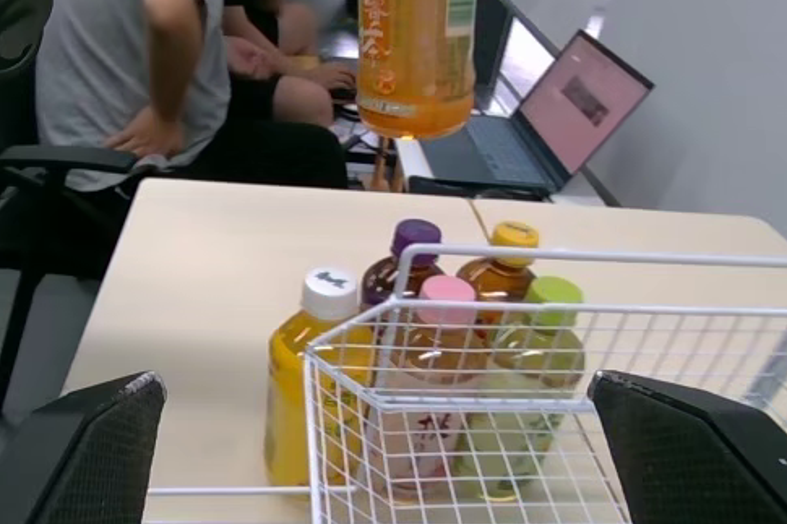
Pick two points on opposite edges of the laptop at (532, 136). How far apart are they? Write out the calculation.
Physical span ~ 39.0 cm
Edge pixels: (464, 184), (630, 68)
Span in pixels = sqrt((630 - 464)**2 + (184 - 68)**2) = 203 px
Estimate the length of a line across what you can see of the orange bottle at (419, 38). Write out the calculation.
Physical span ~ 5.4 cm
Edge pixels: (361, 38), (473, 39)
Span in pixels = sqrt((473 - 361)**2 + (39 - 38)**2) = 112 px
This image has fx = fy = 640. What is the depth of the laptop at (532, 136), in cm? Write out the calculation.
Distance = focal length * physical span / span in pixels = 640 * 39.0 / 203 = 123.0 cm
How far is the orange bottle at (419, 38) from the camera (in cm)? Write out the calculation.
Distance = focal length * physical span / span in pixels = 640 * 5.4 / 112 = 30.9 cm
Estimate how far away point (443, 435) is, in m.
0.38
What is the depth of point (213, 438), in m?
0.47
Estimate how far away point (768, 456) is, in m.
0.07
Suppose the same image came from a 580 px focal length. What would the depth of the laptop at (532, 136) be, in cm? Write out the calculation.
Distance = focal length * physical span / span in pixels = 580 * 39.0 / 203 = 111.4 cm
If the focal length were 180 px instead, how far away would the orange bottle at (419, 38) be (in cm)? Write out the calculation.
Distance = focal length * physical span / span in pixels = 180 * 5.4 / 112 = 8.7 cm
